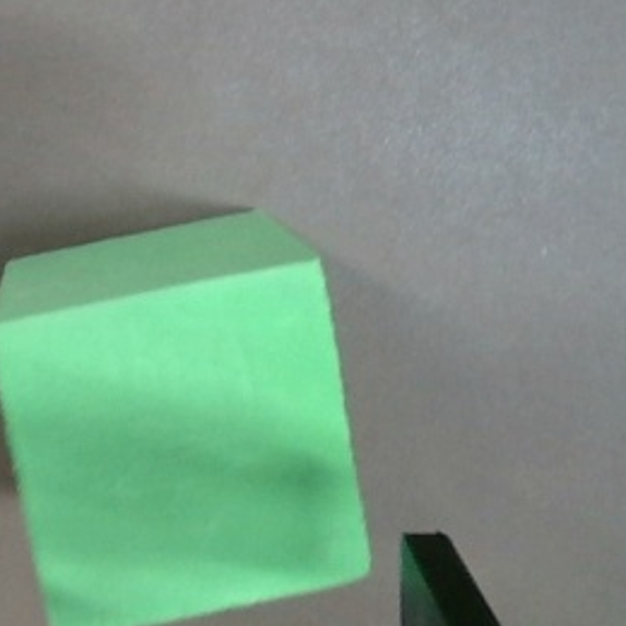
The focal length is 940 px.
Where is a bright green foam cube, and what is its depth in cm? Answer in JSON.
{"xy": [167, 362], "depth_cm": 15.7}
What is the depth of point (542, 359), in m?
0.226
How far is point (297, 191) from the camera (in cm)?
21.5
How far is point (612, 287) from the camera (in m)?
0.225
